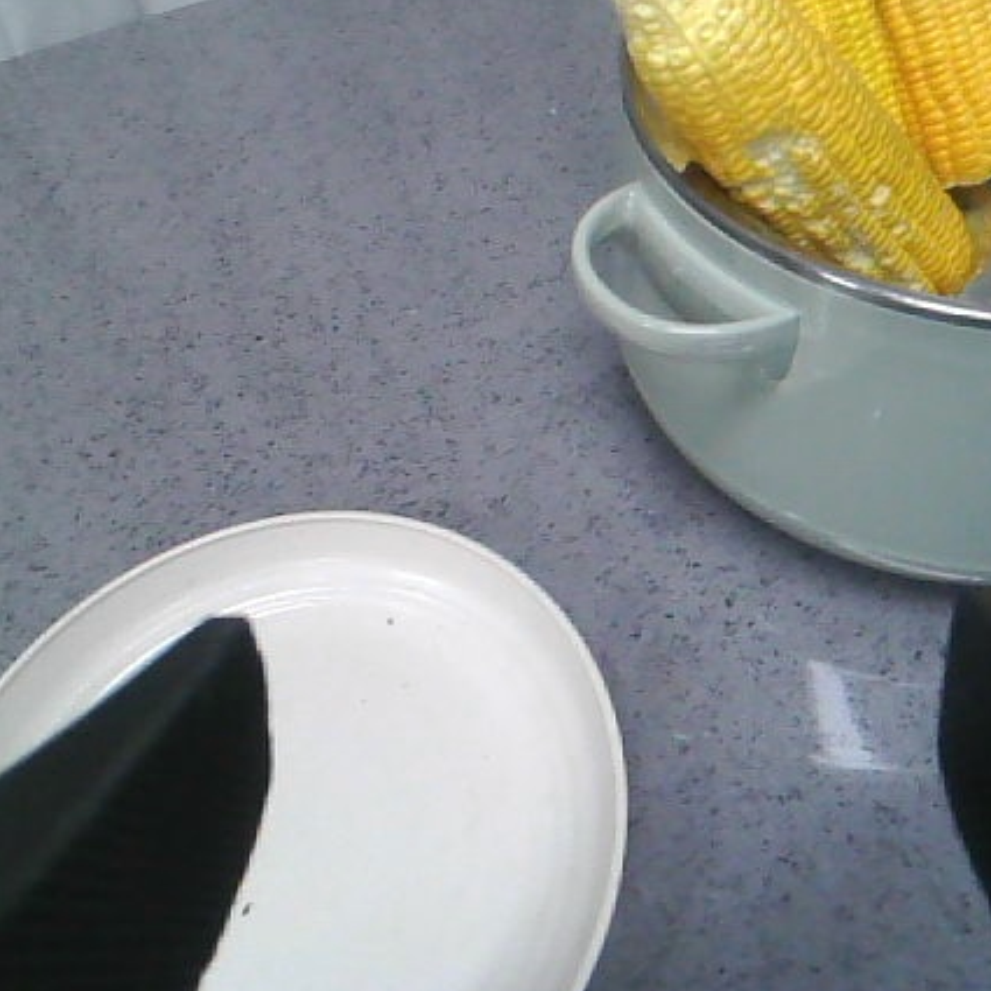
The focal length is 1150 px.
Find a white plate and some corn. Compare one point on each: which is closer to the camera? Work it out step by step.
White plate: pixel (439, 847), depth ≈ 33.4 cm
Corn: pixel (761, 99), depth ≈ 30.3 cm
Comparison: 30.3 < 33.4
Closer: corn
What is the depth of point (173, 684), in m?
0.10
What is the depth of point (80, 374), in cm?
47.3
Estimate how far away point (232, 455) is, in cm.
44.1
